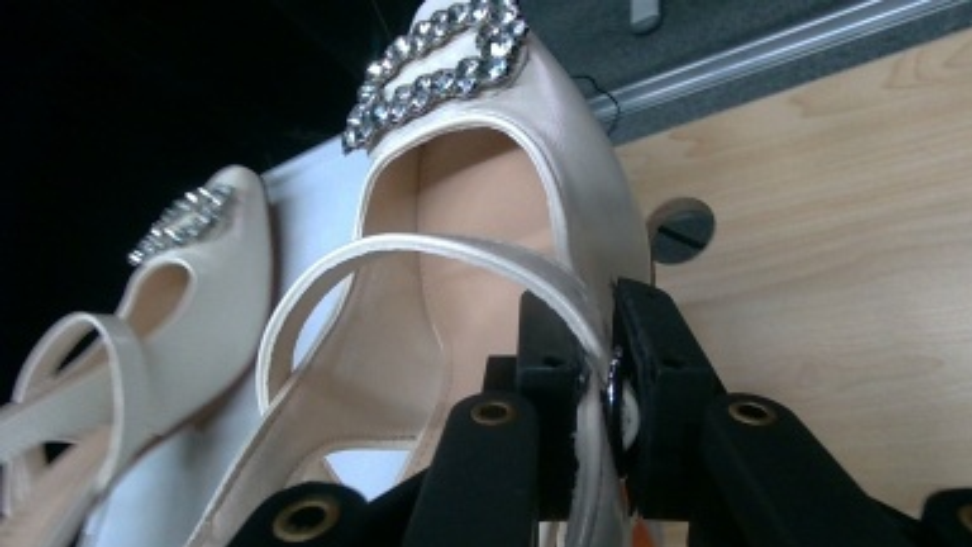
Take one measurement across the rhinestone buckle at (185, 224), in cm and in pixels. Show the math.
Real size ≈ 4.5 cm
Endpoints: (155, 254), (225, 185)
Size in pixels = √((225 - 155)² + (254 - 185)²) = 98 px
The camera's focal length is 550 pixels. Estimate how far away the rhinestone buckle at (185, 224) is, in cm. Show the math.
Distance from the camera = focal length · real size / size in pixels = 550 · 4.5 / 98 = 25.3 cm
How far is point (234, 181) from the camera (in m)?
0.27
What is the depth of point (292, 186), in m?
0.29
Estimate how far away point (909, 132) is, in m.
0.31
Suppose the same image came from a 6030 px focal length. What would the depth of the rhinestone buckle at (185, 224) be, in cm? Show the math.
Distance from the camera = focal length · real size / size in pixels = 6030 · 4.5 / 98 = 276.9 cm
